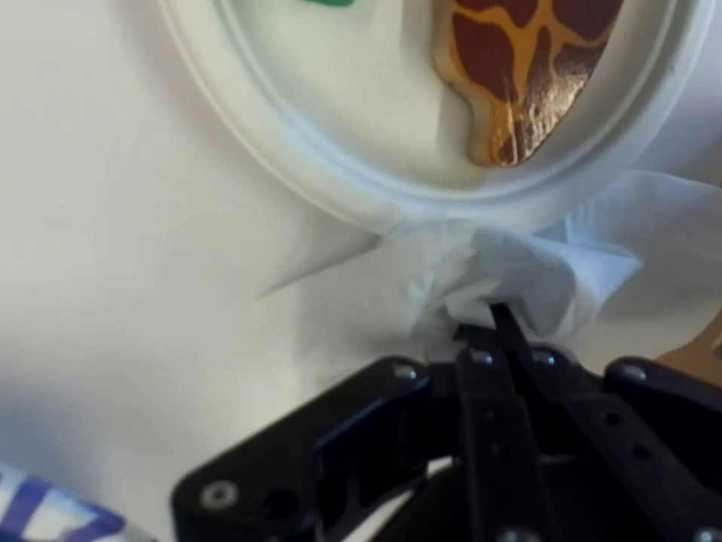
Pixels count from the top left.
The distance separating the white plate at (283, 162) and the spot at (162, 136) is roughly 30 mm.
The distance of the spot at (236, 286) from the crumpled white tissue at (525, 263) is about 79 mm.
Of the crumpled white tissue at (525, 263) and the white plate at (283, 162), nearest the camera position is the white plate.
